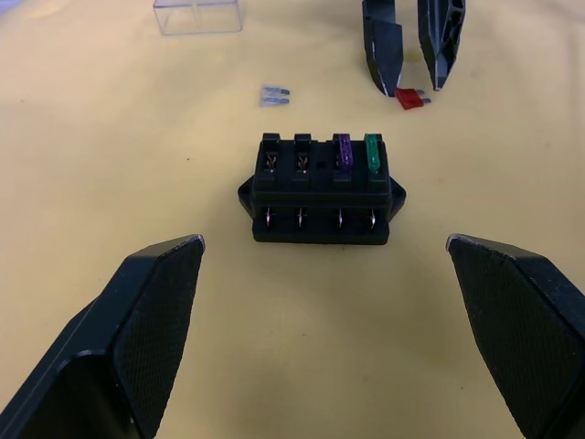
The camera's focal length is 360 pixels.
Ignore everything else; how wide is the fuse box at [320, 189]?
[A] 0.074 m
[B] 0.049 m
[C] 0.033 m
B
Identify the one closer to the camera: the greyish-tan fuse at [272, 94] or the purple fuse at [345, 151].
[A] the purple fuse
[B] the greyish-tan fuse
A
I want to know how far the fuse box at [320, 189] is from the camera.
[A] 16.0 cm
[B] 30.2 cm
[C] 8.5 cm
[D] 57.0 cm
A
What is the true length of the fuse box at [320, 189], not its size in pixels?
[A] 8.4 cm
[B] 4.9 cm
A
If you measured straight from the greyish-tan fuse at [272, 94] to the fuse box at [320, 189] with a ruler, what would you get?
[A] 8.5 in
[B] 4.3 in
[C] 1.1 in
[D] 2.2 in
B
